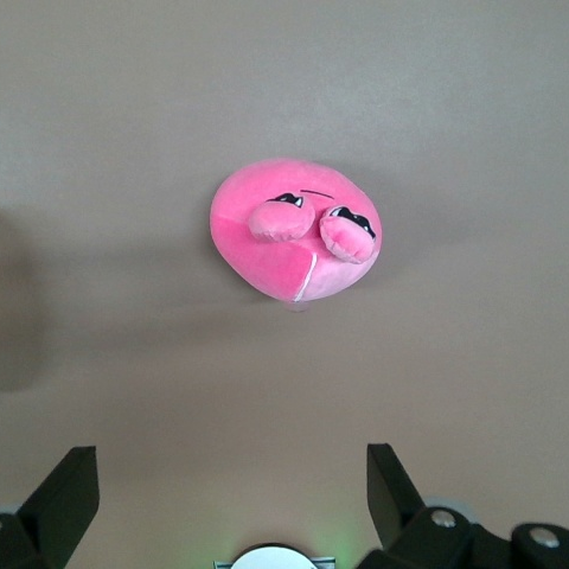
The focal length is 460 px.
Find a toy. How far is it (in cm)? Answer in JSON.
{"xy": [295, 228], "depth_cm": 38.4}
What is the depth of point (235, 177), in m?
0.499
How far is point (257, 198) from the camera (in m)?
0.445
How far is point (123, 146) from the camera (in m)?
0.557
